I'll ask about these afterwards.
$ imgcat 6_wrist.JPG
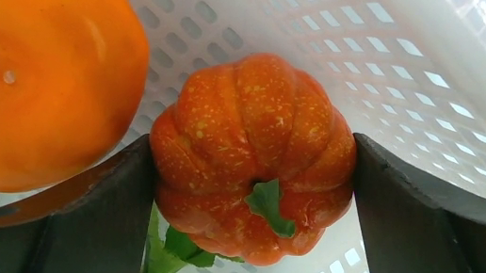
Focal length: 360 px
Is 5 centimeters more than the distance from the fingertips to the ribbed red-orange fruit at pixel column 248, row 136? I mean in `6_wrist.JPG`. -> Yes
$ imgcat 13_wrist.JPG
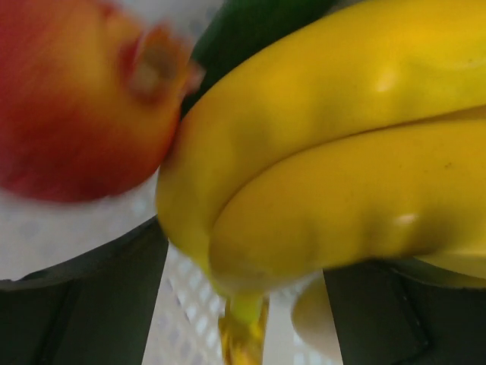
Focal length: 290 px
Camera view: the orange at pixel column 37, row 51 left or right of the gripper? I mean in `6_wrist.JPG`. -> Left
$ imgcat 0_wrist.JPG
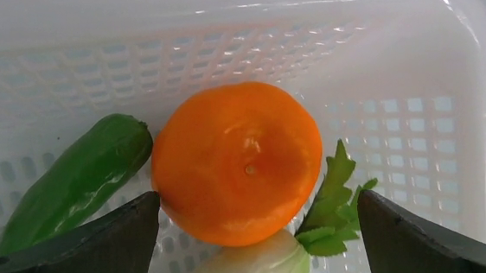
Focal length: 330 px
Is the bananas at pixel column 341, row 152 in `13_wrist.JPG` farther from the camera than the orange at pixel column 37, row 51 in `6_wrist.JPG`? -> No
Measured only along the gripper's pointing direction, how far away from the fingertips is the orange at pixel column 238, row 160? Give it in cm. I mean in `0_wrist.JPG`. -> About 1 centimeter
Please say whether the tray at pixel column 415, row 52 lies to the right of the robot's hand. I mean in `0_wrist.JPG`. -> Yes
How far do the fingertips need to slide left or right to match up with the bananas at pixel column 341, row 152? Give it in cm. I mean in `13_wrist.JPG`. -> Right 3 centimeters
